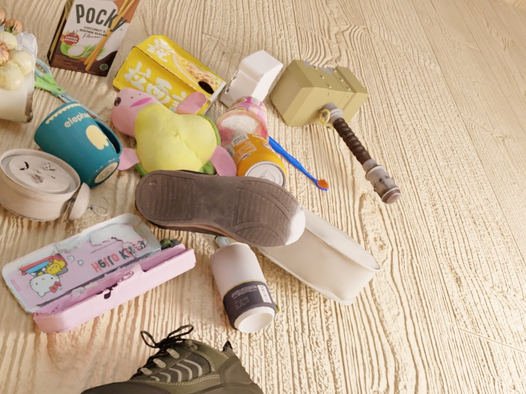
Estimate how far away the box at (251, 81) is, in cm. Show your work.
Endpoints: (262, 50), (229, 106)
True span ≈ 12.3 cm
Span in the image = √((262 − 229)² + (106 − 50)²) = 65 px
Focal length ≈ 690 px
Depth = focal length × true span / span in the image = 690 × 12.3 / 65 = 130.6 cm
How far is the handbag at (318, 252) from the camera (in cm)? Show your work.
Endpoints: (265, 247), (349, 304)
True span ≈ 15.8 cm
Span in the image = √((349 − 265)² + (304 − 247)²) = 102 px
Depth = focal length × true span / span in the image = 690 × 15.8 / 102 = 106.9 cm
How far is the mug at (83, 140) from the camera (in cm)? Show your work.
Endpoints: (47, 115), (116, 170)
True span ≈ 12.5 cm
Span in the image = √((116 − 47)² + (170 − 115)²) = 88 px
Depth = focal length × true span / span in the image = 690 × 12.5 / 88 = 98.0 cm
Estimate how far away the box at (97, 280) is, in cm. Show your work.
Endpoints: (27, 313), (175, 240)
True span ≈ 19.9 cm
Span in the image = √((175 − 27)² + (313 − 240)²) = 165 px
Depth = focal length × true span / span in the image = 690 × 19.9 / 165 = 83.2 cm
